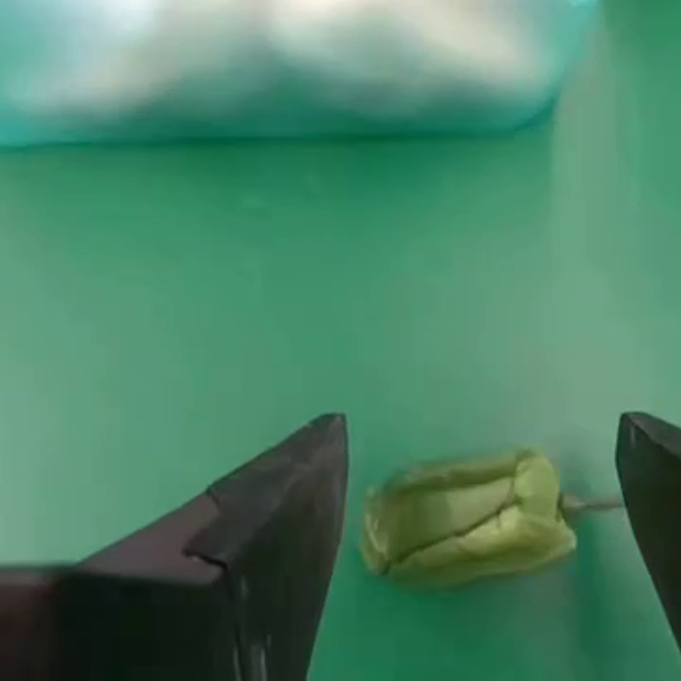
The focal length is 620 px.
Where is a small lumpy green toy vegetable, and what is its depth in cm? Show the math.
Position in the image: (468, 515)
Opposite edges: (482, 457), (500, 575)
Apparent size = √((500 − 482)² + (575 − 457)²) = 119 px
Actual size ≈ 2.2 cm
Depth = focal length × actual size ÷ apparent size = 620 × 2.2 ÷ 119 = 11.5 cm
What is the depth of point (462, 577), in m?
0.12
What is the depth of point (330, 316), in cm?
15.0
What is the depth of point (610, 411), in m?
0.14
